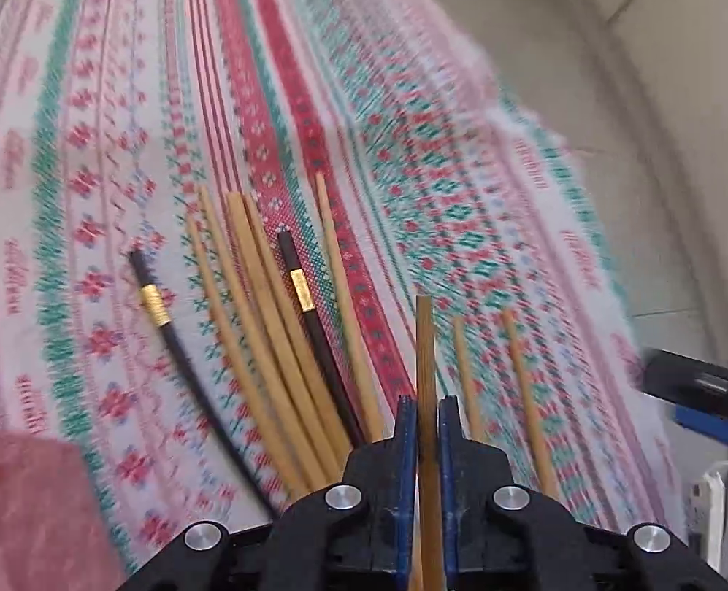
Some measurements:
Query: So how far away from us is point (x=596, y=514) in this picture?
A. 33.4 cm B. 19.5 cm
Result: B. 19.5 cm
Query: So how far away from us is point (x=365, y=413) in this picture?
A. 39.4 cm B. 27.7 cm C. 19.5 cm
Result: C. 19.5 cm
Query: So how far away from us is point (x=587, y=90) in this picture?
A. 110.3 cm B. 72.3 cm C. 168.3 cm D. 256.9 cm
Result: B. 72.3 cm
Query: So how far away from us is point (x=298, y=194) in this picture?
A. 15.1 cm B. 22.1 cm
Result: B. 22.1 cm
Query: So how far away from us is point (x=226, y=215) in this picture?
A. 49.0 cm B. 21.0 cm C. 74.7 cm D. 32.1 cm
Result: B. 21.0 cm
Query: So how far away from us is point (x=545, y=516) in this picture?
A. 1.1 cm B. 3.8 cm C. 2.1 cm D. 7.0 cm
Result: D. 7.0 cm
